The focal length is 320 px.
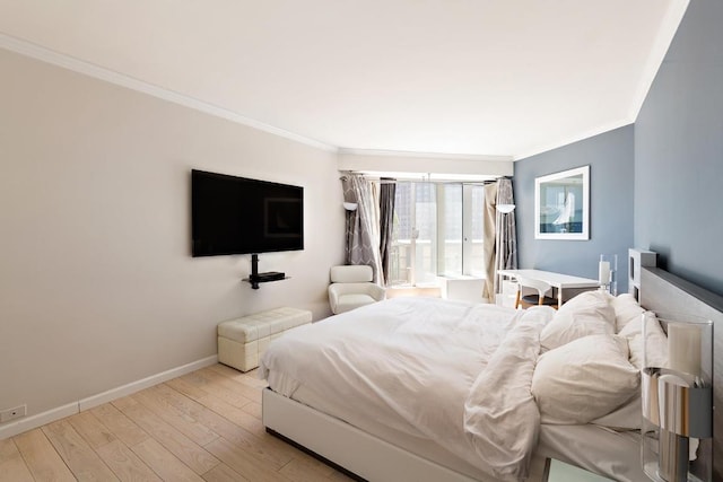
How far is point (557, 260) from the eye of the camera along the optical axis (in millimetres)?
4410

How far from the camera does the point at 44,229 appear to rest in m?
2.21

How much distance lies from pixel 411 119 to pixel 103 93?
2774mm

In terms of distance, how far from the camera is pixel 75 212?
2.35 m

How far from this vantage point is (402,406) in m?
1.53

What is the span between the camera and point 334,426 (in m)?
1.75

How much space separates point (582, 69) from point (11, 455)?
15.3 ft

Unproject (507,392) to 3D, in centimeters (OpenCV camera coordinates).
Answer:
(66, 68, 142)

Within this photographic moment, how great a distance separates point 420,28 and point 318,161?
108 inches

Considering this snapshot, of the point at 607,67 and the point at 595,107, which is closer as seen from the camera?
the point at 607,67

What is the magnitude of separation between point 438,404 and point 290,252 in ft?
9.91

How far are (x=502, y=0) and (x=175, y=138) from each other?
2788 mm

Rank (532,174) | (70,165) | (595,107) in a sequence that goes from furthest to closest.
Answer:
(532,174) > (595,107) > (70,165)

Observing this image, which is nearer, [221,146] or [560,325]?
[560,325]

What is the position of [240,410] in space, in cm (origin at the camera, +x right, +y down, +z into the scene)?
(-92, 128, 239)

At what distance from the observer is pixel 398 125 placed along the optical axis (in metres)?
3.70

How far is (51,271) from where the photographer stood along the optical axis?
2.25 meters

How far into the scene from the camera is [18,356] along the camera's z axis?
212cm

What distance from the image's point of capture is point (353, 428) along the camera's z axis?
1704 millimetres

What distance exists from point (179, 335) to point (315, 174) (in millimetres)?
2602

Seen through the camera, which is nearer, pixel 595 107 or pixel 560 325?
pixel 560 325

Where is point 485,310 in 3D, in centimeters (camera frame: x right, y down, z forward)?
(109, 62, 278)

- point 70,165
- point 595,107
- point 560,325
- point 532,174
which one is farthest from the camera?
point 532,174
